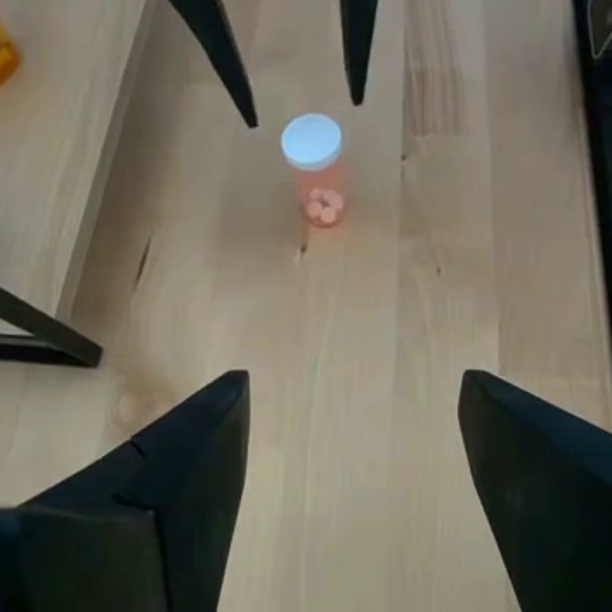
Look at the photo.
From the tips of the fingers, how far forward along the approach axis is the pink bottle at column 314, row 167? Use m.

About 0.15 meters

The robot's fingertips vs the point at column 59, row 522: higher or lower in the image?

Higher

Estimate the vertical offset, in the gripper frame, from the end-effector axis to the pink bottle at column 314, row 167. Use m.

0.03 meters up

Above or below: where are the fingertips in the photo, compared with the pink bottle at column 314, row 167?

Below

